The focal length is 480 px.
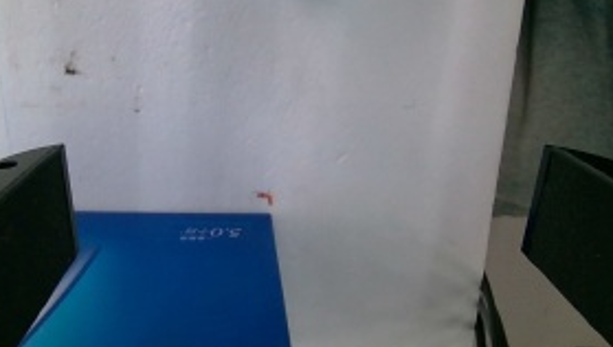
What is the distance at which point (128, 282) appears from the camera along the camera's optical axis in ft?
0.70

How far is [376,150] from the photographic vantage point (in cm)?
29.6

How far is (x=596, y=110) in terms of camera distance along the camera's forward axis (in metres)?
0.37

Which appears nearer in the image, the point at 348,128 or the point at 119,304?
the point at 119,304

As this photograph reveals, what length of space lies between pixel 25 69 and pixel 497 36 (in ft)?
0.89

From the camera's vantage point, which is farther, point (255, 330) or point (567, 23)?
point (567, 23)

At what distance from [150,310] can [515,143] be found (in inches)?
11.78

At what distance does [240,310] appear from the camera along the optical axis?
200 mm

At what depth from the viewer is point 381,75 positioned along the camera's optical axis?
0.28 metres

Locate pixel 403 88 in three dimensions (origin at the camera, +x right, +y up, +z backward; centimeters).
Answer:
(5.6, 5.0, -28.7)

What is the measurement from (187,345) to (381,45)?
192 millimetres

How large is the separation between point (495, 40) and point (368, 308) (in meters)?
0.19

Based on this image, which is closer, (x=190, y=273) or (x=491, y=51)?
(x=190, y=273)

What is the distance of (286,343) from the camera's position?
18.3 cm

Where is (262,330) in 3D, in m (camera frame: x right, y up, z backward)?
(-0.018, -0.062, -0.190)

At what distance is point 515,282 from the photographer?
1110 millimetres

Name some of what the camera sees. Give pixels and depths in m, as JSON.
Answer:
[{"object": "blue box", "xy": [165, 328], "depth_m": 0.187}]

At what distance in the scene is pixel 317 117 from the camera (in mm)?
285
